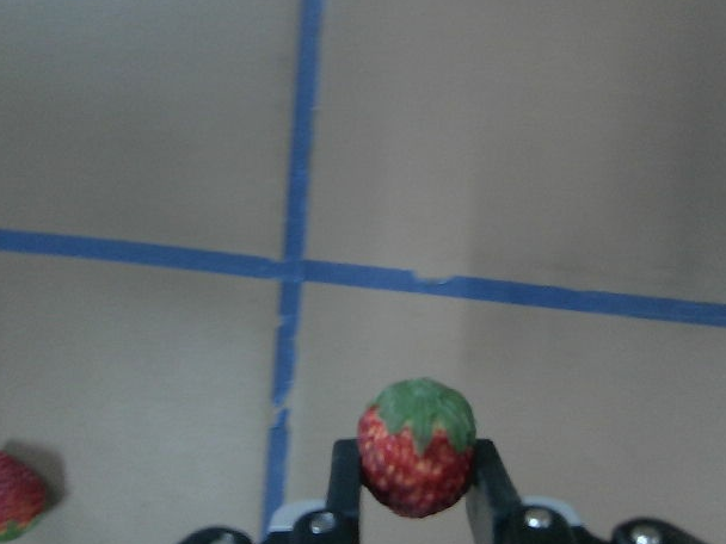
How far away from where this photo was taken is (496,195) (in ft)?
0.785

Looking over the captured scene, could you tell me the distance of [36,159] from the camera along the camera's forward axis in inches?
9.82

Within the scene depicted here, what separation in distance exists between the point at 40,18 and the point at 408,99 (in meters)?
0.166

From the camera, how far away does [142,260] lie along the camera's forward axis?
0.250 meters

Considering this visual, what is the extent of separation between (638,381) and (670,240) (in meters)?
0.063

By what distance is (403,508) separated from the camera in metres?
0.138

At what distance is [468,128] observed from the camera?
9.38 inches

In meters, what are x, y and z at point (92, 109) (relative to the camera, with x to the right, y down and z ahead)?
(-0.119, -0.072, 0.247)

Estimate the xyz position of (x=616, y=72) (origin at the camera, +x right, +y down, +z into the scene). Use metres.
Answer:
(0.107, -0.085, 0.233)

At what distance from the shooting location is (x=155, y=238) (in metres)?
0.249

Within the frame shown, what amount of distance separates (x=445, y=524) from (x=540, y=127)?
0.597 ft

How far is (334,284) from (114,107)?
0.409 ft

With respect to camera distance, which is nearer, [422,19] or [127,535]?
[422,19]

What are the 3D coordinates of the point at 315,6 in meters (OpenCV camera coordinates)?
(-0.020, -0.114, 0.239)

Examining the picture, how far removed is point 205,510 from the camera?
0.256 m

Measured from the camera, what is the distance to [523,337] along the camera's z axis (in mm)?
243

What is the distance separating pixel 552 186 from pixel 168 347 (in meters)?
0.184

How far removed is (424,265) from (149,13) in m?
0.162

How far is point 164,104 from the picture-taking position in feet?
0.803
